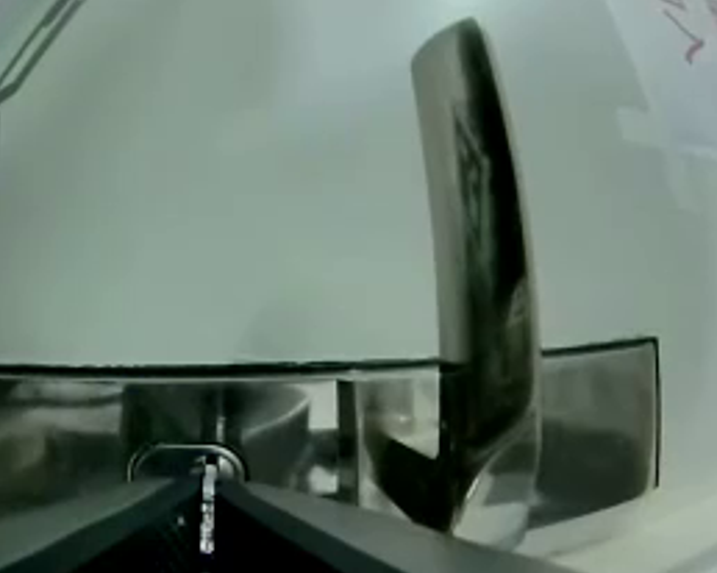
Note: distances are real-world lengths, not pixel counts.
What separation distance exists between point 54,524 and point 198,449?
0.06m

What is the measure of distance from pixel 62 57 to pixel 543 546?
0.948ft

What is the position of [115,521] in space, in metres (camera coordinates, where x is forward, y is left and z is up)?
(0.073, 0.049, -0.052)

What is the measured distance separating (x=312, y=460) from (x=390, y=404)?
3.1 cm

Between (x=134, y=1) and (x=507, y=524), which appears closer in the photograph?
(x=507, y=524)

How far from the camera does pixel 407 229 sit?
0.548 ft

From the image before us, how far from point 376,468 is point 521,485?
2.15 inches

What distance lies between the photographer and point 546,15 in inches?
8.44

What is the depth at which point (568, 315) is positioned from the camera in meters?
0.18

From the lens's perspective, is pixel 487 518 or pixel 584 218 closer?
pixel 487 518

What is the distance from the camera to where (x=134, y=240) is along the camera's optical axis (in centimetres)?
13.8

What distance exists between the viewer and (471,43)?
0.328 ft

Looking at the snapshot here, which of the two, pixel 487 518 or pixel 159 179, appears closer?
pixel 487 518

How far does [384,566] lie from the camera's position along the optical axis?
0.240 feet

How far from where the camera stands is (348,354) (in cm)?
15.3

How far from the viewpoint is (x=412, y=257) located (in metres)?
0.17

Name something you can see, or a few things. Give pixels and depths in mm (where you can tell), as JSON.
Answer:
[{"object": "key", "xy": [207, 521]}, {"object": "lock plate", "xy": [15, 438], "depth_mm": 107}]

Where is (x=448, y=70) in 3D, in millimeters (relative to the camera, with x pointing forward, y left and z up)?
(103, -25, 54)
